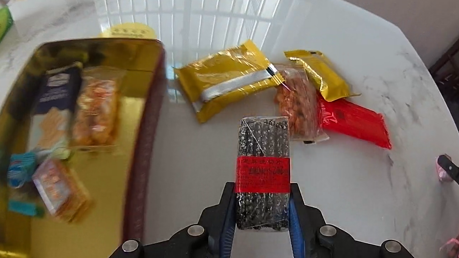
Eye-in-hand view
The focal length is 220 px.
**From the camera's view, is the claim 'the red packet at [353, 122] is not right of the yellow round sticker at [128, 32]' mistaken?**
yes

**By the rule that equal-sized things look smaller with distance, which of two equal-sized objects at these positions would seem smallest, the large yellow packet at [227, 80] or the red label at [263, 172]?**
the large yellow packet

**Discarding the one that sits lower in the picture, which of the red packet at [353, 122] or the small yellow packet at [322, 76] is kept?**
the small yellow packet

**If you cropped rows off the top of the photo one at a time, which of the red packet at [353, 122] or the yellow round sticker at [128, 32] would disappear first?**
the yellow round sticker

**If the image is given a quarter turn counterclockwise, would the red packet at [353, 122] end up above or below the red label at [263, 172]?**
above

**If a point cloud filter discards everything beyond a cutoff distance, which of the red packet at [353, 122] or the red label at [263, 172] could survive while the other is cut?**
the red label

